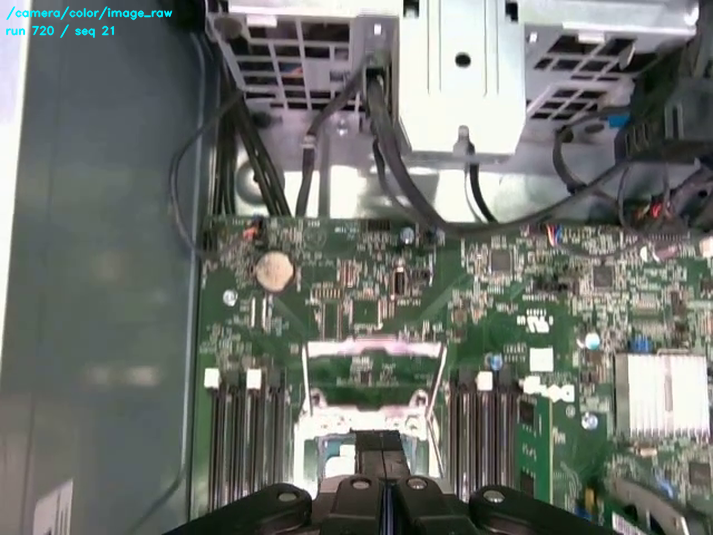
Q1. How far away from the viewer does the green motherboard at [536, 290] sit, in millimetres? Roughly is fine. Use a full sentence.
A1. Along the camera's viewing axis, the green motherboard at [536, 290] is 242mm out.

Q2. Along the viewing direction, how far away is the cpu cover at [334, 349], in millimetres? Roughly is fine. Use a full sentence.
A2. Along the camera's viewing axis, the cpu cover at [334, 349] is 234mm out.

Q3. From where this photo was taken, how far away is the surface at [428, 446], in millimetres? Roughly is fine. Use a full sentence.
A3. The surface at [428, 446] appears at a camera distance of 231mm.

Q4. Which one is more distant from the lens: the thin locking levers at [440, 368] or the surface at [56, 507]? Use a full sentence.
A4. Measured from the camera, the farther of the thin locking levers at [440, 368] and the surface at [56, 507] is the thin locking levers at [440, 368].

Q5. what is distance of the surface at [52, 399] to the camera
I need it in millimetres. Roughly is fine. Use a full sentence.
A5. Seen from the camera, the surface at [52, 399] lies at a depth of 118mm.

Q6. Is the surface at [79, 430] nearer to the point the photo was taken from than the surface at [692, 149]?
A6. yes

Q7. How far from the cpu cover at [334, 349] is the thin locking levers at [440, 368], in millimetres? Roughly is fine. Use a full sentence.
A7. distance from the thin locking levers at [440, 368] to the cpu cover at [334, 349] is roughly 57mm

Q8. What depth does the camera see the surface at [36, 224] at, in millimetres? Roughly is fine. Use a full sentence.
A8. The camera sees the surface at [36, 224] at a depth of 110mm.

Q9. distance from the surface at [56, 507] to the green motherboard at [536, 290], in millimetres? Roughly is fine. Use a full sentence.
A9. The real-world distance between the surface at [56, 507] and the green motherboard at [536, 290] is approximately 226mm.

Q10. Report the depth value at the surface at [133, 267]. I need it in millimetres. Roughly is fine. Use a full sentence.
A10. Relative to the camera, the surface at [133, 267] sits at a depth of 164mm.

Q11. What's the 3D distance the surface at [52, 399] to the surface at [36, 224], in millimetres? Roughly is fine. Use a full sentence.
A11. The distance of the surface at [52, 399] from the surface at [36, 224] is about 47mm.

